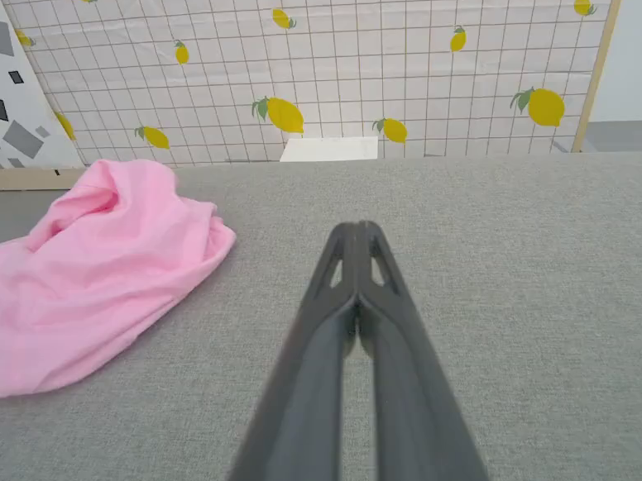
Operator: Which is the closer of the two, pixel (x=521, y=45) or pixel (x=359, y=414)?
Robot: pixel (x=359, y=414)
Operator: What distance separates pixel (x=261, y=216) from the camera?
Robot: 38.4 cm
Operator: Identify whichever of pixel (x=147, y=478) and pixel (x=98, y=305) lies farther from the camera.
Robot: pixel (x=98, y=305)
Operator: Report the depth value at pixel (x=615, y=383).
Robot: 22.1 cm
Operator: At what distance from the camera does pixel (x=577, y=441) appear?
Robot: 20.4 cm
